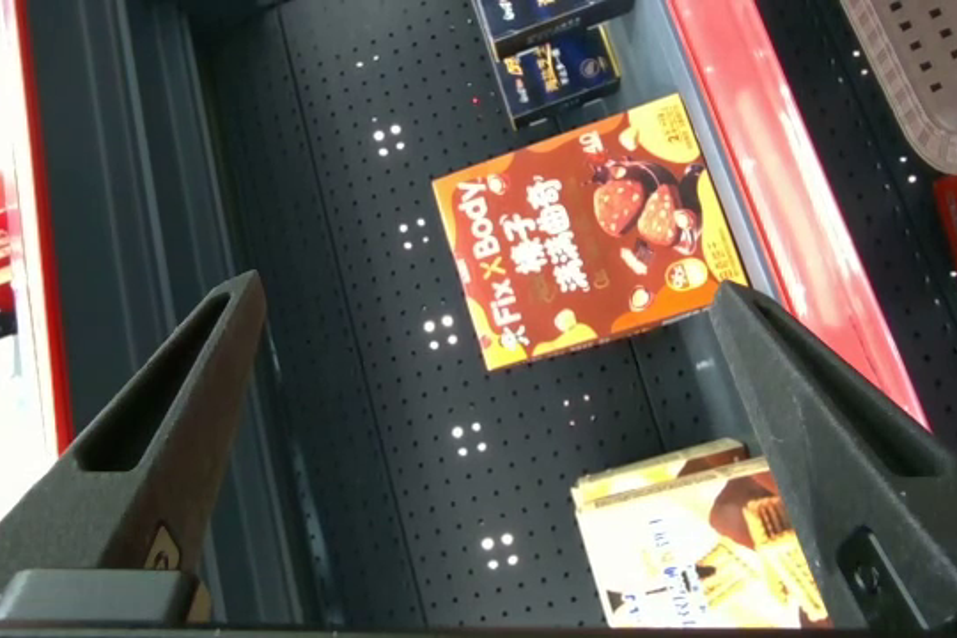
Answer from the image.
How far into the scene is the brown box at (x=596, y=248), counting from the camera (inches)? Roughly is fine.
around 15 in
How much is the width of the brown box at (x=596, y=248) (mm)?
around 169 mm
